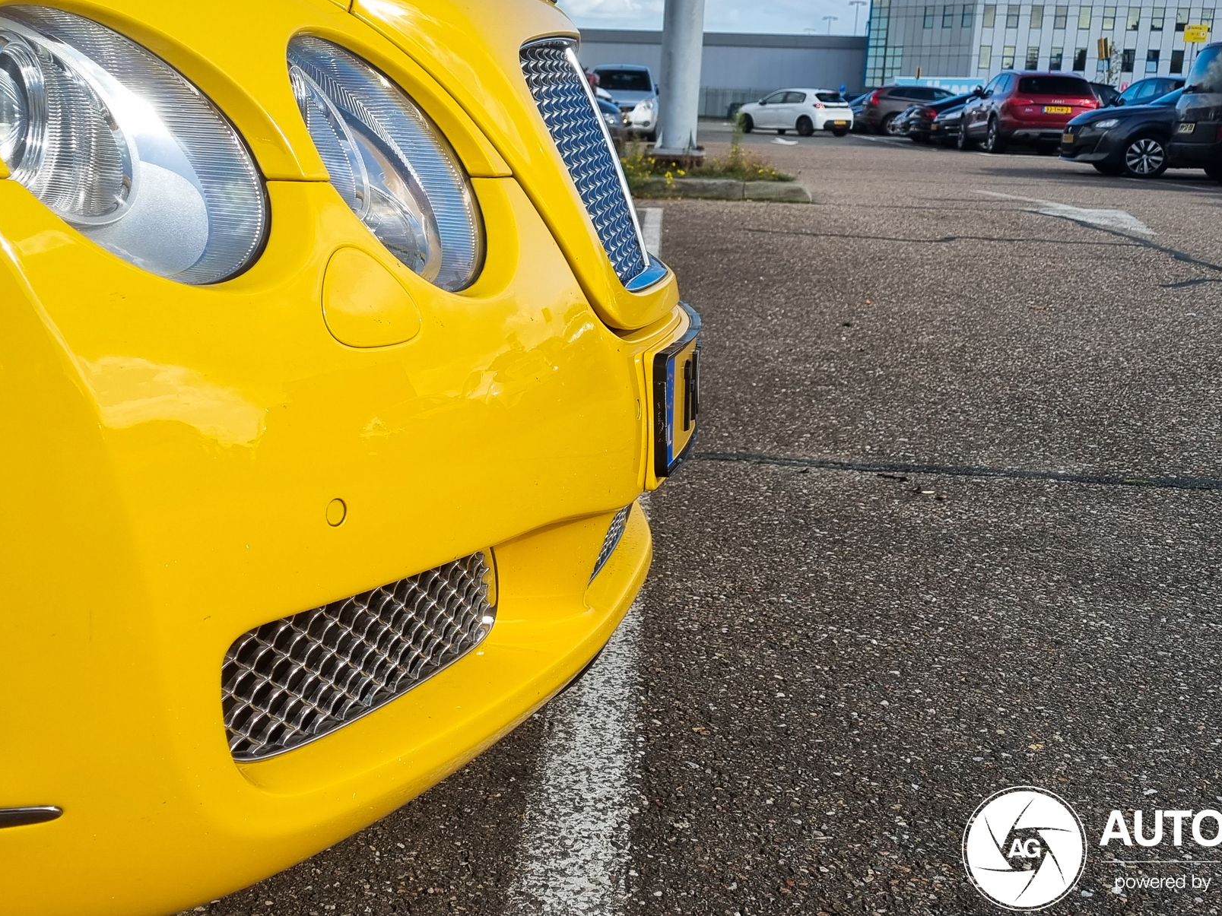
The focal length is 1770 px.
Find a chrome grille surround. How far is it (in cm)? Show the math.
Pixel: (350, 656)
Endpoints: (226, 717), (491, 584)
Size in the image = sqrt((491 - 226)^2 + (717 - 584)^2) = 297 px
Real size ≈ 22.5 cm
Depth = focal length * real size / size in the image = 1770 * 22.5 / 297 = 134.1 cm
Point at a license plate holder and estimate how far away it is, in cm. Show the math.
Pixel: (677, 395)
Endpoints: (665, 477), (688, 305)
Size in the image = sqrt((688 - 665)^2 + (477 - 305)^2) = 174 px
Real size ≈ 16.5 cm
Depth = focal length * real size / size in the image = 1770 * 16.5 / 174 = 167.8 cm
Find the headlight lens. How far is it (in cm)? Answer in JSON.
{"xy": [115, 141], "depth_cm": 126.1}
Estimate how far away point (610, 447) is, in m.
1.510
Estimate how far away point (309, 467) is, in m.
1.228
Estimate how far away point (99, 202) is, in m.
1.238
